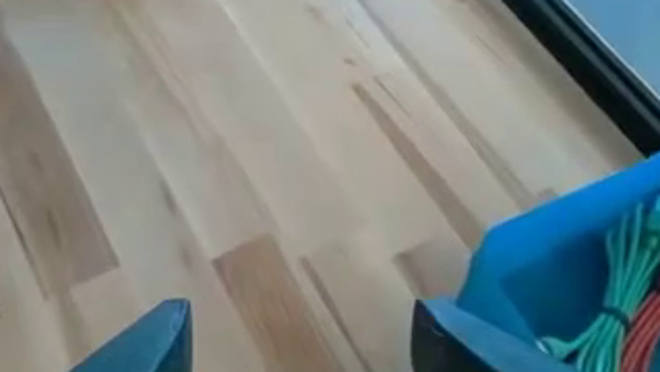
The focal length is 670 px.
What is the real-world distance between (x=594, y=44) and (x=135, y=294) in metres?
0.34

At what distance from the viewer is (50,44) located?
421mm

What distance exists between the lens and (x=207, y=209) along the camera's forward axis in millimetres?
379

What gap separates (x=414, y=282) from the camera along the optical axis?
379 mm

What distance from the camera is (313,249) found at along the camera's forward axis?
0.38m

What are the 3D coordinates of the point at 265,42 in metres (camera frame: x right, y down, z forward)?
(-0.044, -0.096, 0.449)

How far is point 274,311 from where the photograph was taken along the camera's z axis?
1.168ft

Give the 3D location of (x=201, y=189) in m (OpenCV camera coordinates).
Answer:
(-0.075, 0.002, 0.386)

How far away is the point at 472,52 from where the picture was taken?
0.47m

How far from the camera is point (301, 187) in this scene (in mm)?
397

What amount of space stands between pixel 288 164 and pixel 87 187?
11.9cm

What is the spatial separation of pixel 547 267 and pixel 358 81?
163mm

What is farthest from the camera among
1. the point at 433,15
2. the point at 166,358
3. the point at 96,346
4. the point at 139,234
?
the point at 433,15

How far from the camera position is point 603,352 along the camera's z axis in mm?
329

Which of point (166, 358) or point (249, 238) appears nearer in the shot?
point (166, 358)

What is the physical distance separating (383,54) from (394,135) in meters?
0.07

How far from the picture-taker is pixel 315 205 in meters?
0.39

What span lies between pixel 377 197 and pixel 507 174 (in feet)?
0.28

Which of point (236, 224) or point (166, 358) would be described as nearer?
point (166, 358)

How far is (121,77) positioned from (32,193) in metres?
0.10

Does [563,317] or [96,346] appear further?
[563,317]

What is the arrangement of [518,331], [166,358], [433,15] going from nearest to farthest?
[166,358] → [518,331] → [433,15]

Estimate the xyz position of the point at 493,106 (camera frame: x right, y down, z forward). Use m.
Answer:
(0.104, -0.051, 0.452)
